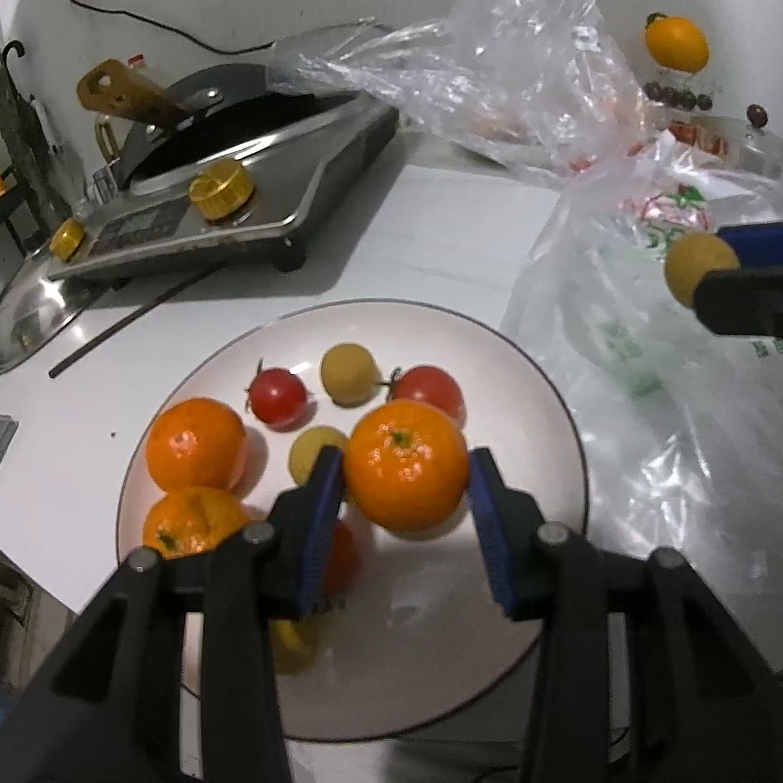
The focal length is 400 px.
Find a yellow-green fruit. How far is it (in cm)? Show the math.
Pixel: (305, 439)
Edges: (289, 470), (335, 428)
Apparent size = sqrt((335 - 289)^2 + (470 - 428)^2) = 62 px
Real size: about 2.3 cm
Distance = focal length * real size / apparent size = 400 * 2.3 / 62 = 14.8 cm
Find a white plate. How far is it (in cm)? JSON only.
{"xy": [417, 638], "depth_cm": 10.3}
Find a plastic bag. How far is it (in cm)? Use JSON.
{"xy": [712, 431], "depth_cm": 13.6}
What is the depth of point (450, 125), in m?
0.340
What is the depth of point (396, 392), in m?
0.147
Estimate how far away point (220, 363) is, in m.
0.176
